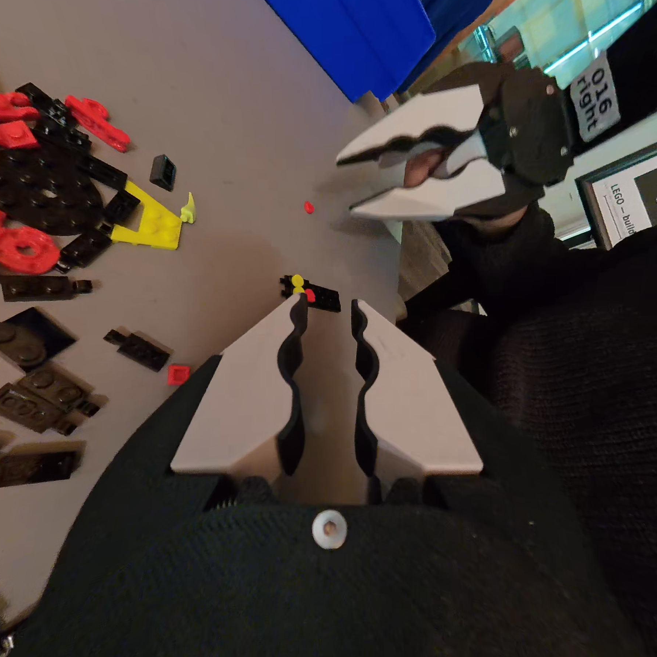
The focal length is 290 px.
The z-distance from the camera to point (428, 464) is 64 mm.
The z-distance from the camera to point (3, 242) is 98 mm.
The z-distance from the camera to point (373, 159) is 183 mm.
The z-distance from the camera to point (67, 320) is 106 mm.
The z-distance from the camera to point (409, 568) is 45 mm.
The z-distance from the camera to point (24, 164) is 107 mm.
